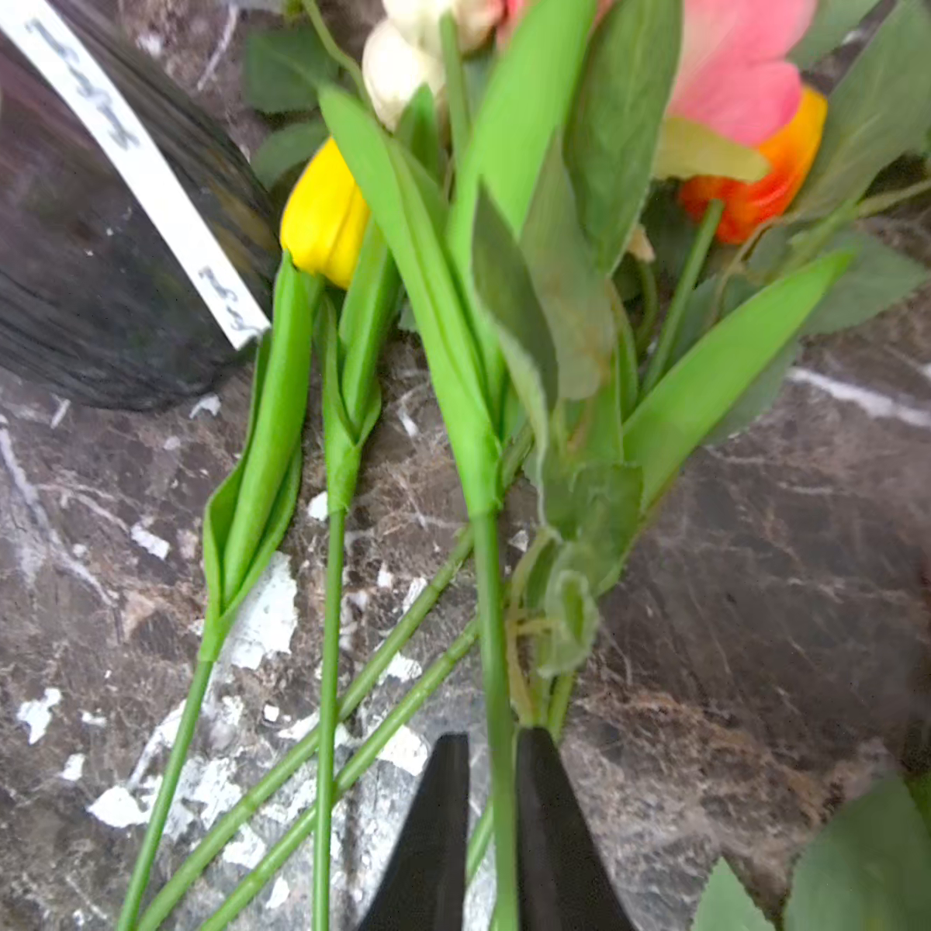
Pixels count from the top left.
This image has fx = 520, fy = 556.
[INFO] the orange tulip @ column 768, row 187 forward distance from tips along the gripper's axis: 10.1 cm
[INFO] L/R offset from the gripper to the orange tulip @ column 768, row 187: right: 7.9 cm
